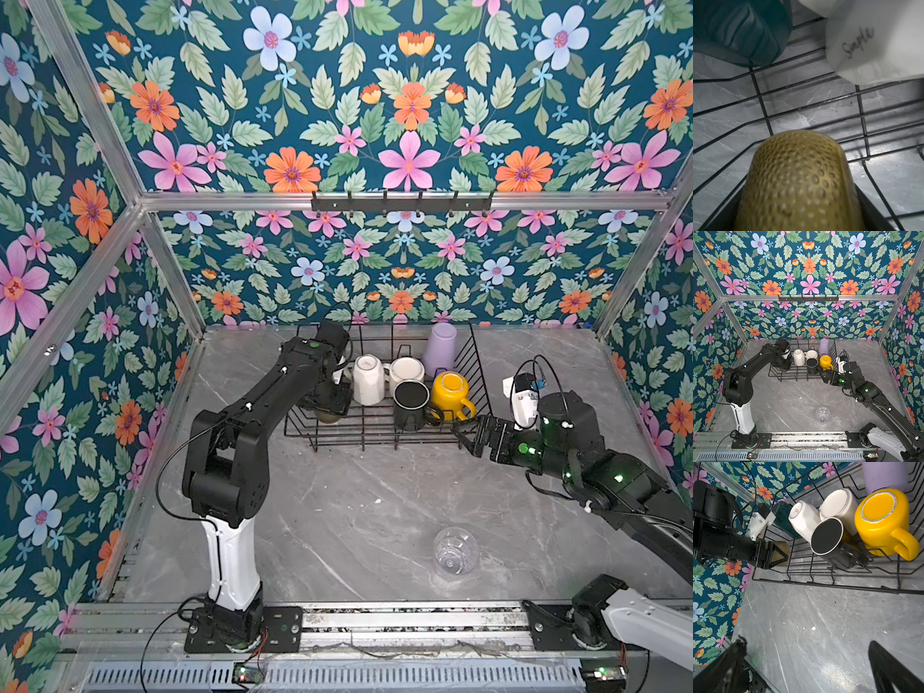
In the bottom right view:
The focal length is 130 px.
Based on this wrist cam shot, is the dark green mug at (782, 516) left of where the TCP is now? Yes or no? yes
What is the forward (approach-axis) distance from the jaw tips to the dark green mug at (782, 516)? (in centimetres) Approximately 38.3 centimetres.
